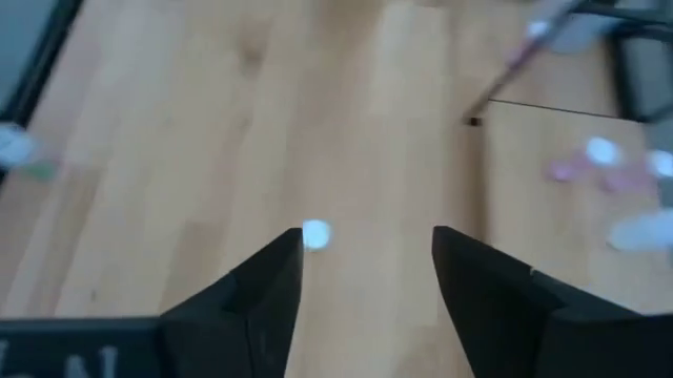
the small yellow-topped plastic medicine bottle left-right relation to gripper:
left
